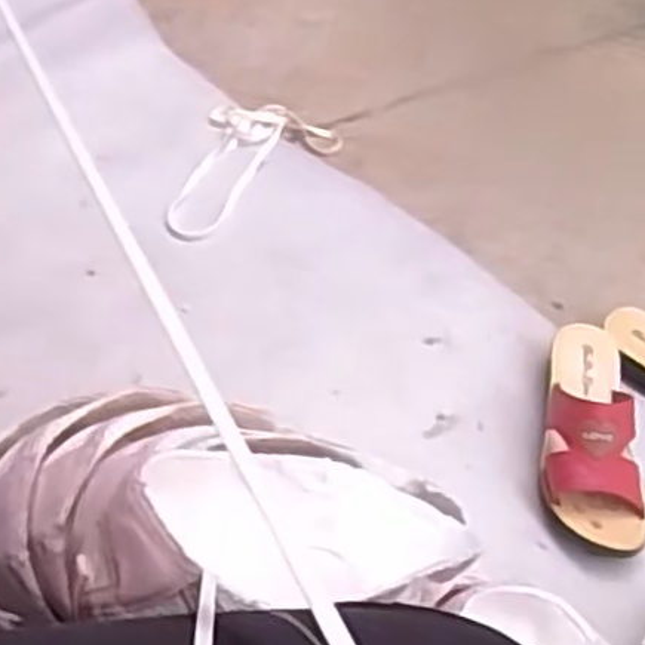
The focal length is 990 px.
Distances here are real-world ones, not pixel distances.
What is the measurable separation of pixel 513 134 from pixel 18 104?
1.880ft

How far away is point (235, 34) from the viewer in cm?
130.4

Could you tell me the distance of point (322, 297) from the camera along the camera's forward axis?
99.0 centimetres

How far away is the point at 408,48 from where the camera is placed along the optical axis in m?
1.299

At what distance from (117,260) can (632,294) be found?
1.734 ft

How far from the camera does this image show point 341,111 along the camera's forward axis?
1181mm

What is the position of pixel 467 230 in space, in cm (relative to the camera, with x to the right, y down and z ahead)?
(15.7, -9.9, 105.8)

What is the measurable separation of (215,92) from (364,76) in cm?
18.7

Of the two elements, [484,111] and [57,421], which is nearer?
[57,421]

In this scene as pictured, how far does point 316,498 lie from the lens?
1.893 feet

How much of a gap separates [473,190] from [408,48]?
0.291 meters

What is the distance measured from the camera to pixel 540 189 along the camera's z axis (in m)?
1.122

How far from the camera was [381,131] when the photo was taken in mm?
1168

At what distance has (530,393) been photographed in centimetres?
90.9

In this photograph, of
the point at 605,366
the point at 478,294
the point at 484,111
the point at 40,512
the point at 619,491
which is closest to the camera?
the point at 40,512

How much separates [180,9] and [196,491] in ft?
3.109

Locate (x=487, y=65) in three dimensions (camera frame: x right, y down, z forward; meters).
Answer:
(0.218, -0.339, 1.296)

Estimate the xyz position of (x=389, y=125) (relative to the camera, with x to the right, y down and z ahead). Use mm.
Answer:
(80, -235, 1175)

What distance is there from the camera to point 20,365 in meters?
0.934

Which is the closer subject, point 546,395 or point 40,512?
point 40,512

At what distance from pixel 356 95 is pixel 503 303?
0.363 m

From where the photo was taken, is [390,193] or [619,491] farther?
[390,193]

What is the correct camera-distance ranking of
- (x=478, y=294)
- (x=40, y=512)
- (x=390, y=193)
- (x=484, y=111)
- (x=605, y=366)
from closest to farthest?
(x=40, y=512) < (x=605, y=366) < (x=478, y=294) < (x=390, y=193) < (x=484, y=111)
